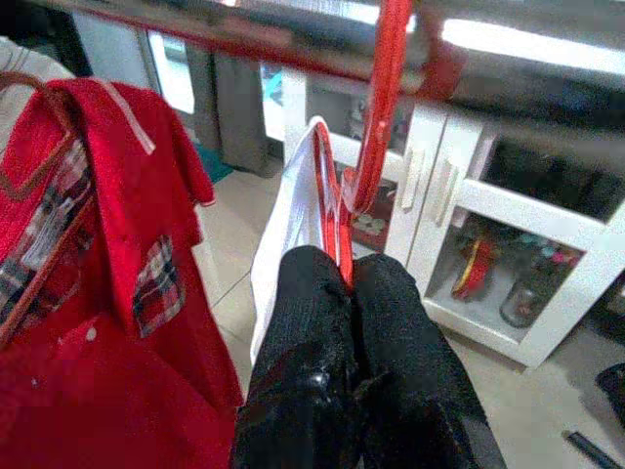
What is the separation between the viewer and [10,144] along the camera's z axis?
0.271 m

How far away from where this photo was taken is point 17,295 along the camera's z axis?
27.9 centimetres

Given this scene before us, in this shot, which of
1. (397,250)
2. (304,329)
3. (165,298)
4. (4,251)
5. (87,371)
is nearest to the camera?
(304,329)

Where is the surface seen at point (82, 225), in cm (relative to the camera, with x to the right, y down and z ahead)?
(-18.9, -0.4, 32.1)

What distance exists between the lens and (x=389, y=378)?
6.2 cm

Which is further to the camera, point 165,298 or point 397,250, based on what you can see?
point 397,250

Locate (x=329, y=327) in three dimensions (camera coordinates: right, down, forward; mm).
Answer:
(3, 16, 65)

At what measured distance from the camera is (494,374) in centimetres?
96.5

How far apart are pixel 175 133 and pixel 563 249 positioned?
0.732 m

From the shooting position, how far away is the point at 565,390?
3.066 ft

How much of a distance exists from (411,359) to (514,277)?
3.660ft

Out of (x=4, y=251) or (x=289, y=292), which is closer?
(x=289, y=292)

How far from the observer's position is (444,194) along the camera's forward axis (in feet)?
2.539

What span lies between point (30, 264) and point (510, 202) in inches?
28.60

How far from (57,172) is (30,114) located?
0.140 ft

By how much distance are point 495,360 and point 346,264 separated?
1056 millimetres

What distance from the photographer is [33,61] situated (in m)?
0.403

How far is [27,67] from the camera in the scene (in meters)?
0.392

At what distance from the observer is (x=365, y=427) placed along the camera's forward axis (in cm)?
6.2

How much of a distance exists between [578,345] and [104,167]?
3.802 feet

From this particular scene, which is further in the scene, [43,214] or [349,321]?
[43,214]

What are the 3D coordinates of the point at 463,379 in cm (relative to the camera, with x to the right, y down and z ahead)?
(2.4, 2.4, 6.2)

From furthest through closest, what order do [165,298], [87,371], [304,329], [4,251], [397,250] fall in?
[397,250], [165,298], [87,371], [4,251], [304,329]
